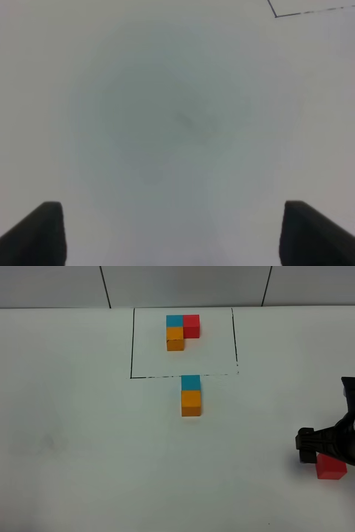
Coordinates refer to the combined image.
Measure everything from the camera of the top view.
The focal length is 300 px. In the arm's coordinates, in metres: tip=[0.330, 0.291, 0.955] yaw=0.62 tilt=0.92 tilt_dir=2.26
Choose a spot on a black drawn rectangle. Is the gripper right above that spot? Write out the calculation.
Black drawn rectangle: pixel (276, 15)
Spot straight below the gripper: (182, 260)
Offset right in the image ~ 0.158 m
Offset up in the image ~ 0.340 m
Image right, in the arm's axes = (cos(yaw), sin(yaw)) = (cos(0.62), sin(0.62)) = (0.814, 0.581)
Image up, in the arm's axes = (-sin(yaw), cos(yaw)) = (-0.581, 0.814)
Move = offset right * image right + offset up * image up = 0.158 * (0.814, 0.581) + 0.340 * (-0.581, 0.814) = (-0.069, 0.369) m
New position = tip + move = (0.330, 0.291) + (-0.069, 0.369) = (0.261, 0.660) m
Length of the move = sqrt((-0.069)**2 + 0.369**2) = 0.375 m
Lined up (within 0.02 m)? 0.375 >= 0.02, so no
